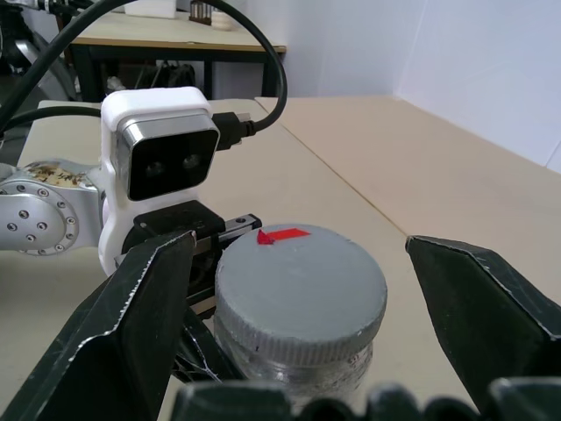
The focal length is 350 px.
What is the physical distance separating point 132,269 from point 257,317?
0.033 m

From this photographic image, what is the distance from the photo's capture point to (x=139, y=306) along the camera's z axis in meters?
0.064

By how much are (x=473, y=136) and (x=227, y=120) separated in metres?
0.681

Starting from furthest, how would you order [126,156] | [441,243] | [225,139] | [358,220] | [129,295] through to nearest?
[358,220]
[225,139]
[126,156]
[441,243]
[129,295]

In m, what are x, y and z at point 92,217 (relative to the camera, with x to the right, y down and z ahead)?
(-0.120, 0.004, 0.227)

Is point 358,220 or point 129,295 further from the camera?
point 358,220

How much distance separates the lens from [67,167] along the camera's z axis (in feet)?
0.743

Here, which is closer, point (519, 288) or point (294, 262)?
point (519, 288)

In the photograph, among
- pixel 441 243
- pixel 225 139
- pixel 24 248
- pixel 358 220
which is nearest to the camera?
pixel 441 243

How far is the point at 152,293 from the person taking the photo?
68mm

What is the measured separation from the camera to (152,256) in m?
0.074

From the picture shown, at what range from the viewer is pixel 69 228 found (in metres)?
0.225

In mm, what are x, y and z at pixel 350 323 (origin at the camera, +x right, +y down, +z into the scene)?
(18, 28, 86)

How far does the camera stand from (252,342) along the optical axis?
0.086 metres

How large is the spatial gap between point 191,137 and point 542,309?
0.128 meters

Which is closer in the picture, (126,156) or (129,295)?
(129,295)

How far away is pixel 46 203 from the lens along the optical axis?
213mm

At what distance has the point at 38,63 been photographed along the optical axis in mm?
149

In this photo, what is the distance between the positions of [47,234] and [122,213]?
94mm

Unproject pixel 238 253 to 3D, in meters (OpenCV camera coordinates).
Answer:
(-0.011, 0.013, 0.107)

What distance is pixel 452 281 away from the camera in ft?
0.260

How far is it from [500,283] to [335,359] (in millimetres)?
40

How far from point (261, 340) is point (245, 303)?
0.011m
